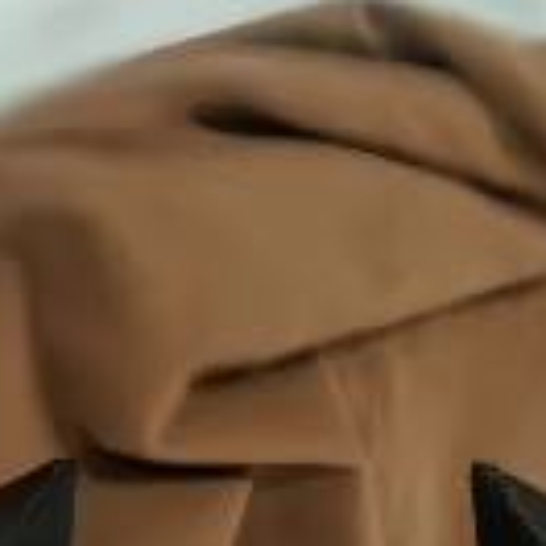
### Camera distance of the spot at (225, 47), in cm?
27.8 centimeters

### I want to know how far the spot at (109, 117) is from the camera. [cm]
26.0 centimeters

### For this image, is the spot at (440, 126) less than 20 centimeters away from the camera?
no

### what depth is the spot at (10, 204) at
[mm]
246 millimeters

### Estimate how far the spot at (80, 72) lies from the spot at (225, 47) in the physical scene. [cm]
4.5 centimeters

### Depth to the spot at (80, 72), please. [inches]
9.9 inches

